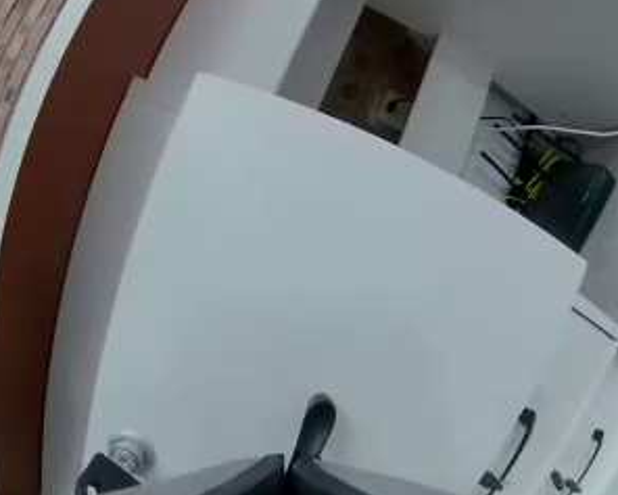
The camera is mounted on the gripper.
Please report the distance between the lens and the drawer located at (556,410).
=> 9.2 inches
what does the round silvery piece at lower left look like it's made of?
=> It looks like metal.
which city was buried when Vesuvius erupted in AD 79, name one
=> Pompeii was buried by the eruption.
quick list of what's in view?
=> A big white panel, white fronts with black handles, a dark box with yellow and black cables, a white cable, a reddish-brown strip, a round silvery piece and the gripper tips.
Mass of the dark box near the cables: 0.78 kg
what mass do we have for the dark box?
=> 0.78 kg
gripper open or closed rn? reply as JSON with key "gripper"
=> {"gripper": "closed"}
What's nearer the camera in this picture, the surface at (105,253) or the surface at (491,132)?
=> the surface at (105,253)
